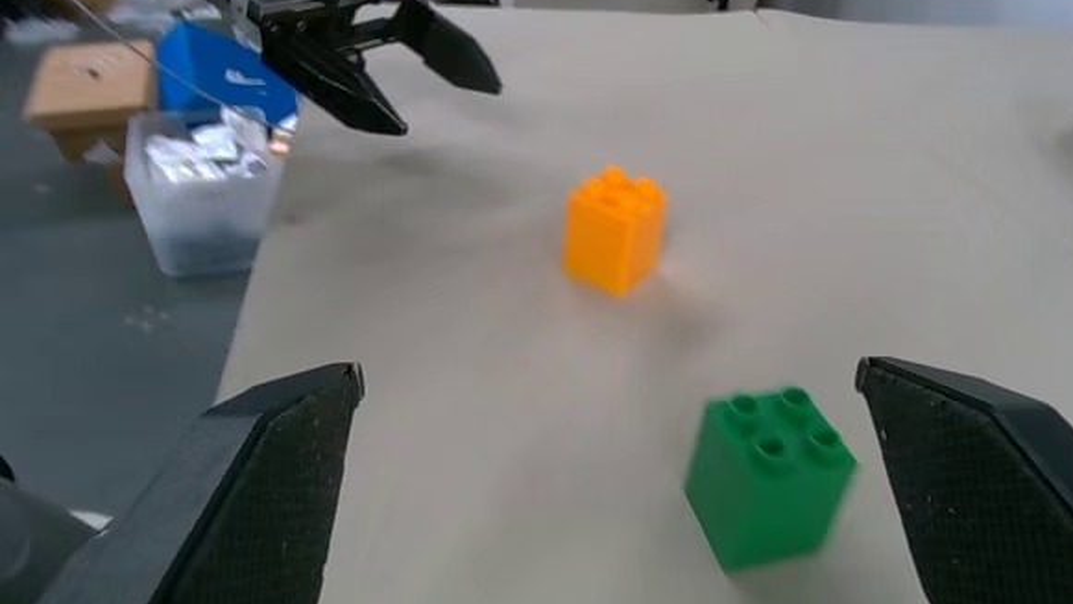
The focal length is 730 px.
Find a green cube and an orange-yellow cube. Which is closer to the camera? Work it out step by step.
Green cube: pixel (772, 466), depth ≈ 18.8 cm
Orange-yellow cube: pixel (617, 211), depth ≈ 29.7 cm
Compare the depths: 18.8 < 29.7
Closer to the camera: green cube
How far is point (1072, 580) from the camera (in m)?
0.063
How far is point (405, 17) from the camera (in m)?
0.404
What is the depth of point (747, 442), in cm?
19.7
